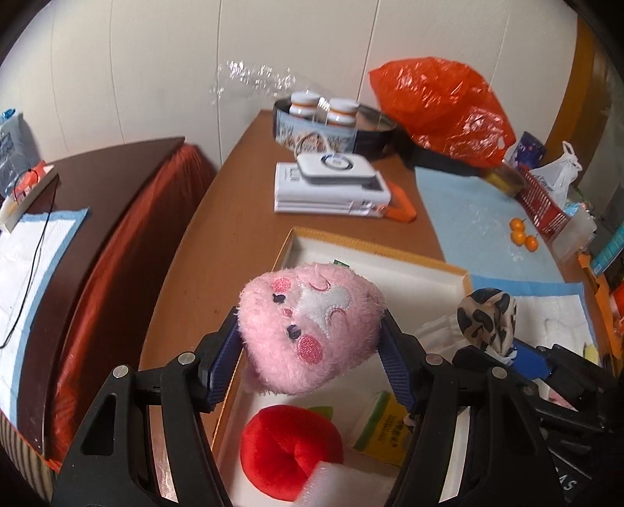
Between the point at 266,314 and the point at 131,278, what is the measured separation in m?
0.422

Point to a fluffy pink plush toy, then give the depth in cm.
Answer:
(312, 332), 8.9 cm

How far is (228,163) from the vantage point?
1.179 feet

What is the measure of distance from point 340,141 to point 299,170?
0.488 feet

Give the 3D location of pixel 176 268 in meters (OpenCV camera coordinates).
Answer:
(-0.138, 0.014, 0.223)

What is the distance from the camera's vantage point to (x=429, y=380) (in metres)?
0.066

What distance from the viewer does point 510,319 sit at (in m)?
0.095

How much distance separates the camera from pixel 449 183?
40.4 centimetres

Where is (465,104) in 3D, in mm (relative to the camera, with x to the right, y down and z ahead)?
(306, -295, 326)

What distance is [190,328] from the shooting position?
187 millimetres

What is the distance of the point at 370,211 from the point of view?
30.3cm

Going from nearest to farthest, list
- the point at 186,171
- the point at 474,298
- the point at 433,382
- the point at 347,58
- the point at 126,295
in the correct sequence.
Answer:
the point at 433,382 < the point at 474,298 < the point at 126,295 < the point at 347,58 < the point at 186,171

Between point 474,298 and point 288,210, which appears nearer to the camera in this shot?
point 474,298

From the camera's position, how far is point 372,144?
15.56 inches

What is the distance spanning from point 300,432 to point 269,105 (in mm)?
689

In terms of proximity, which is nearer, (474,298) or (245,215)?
(474,298)

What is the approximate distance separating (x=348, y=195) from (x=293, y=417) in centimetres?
24.2

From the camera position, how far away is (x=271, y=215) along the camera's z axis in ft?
0.960
